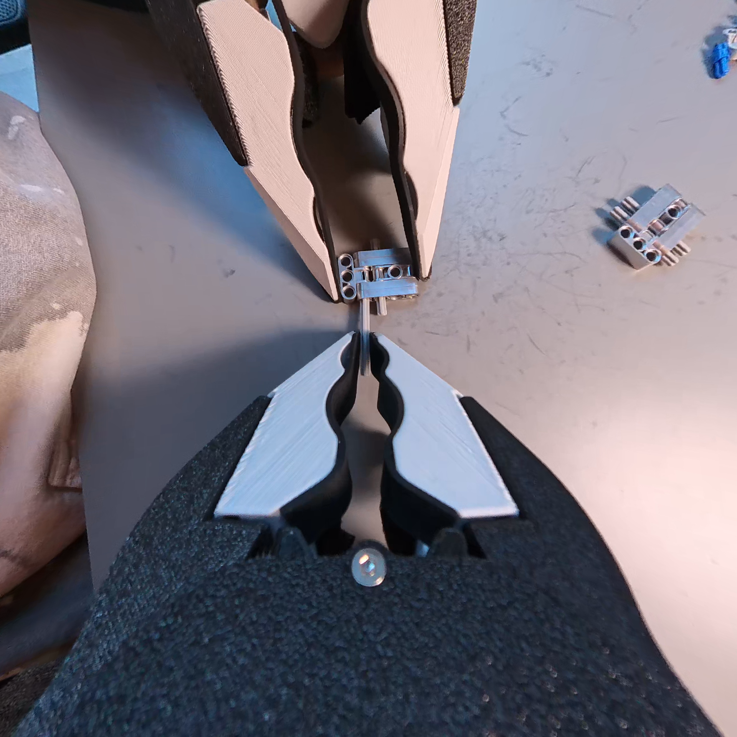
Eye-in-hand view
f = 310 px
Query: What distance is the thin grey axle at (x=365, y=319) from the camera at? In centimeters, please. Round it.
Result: Approx. 15 cm
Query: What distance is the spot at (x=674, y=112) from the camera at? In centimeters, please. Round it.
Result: Approx. 16 cm
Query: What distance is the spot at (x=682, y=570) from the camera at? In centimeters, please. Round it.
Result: Approx. 14 cm
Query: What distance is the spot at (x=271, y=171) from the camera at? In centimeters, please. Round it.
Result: Approx. 12 cm
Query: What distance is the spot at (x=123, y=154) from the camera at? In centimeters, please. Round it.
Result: Approx. 17 cm
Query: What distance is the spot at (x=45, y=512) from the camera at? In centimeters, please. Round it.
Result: Approx. 14 cm
